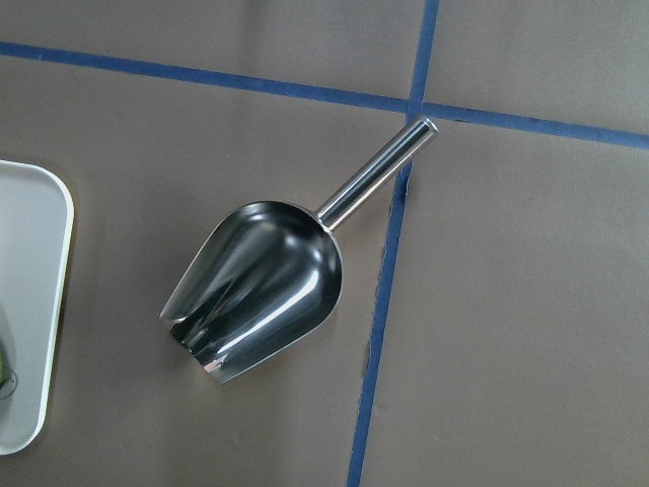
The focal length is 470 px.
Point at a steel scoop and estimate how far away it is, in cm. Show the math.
Position in the image: (262, 283)
Edges: (190, 352), (425, 118)
Apparent size = √((425 - 190)² + (352 - 118)²) = 332 px
Real size ≈ 23.4 cm
Distance = focal length · real size / apparent size = 470 · 23.4 / 332 = 33.1 cm
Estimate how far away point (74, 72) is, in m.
0.359
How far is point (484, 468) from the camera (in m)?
0.359
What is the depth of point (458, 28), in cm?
34.8
